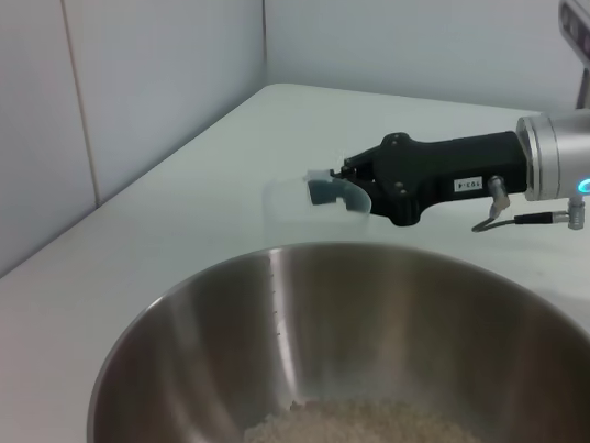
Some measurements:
<question>what depth is the bowl located at column 355, row 341 at
Give it in cm. Roughly is fine. Answer "unknown" if you can't see it.</question>
<answer>39</answer>
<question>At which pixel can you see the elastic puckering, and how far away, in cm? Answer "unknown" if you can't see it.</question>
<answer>unknown</answer>
<question>For the log: distance between pixel column 175, row 219 and pixel column 149, row 143 (cm)? Roughly is fine.</question>
<answer>12</answer>
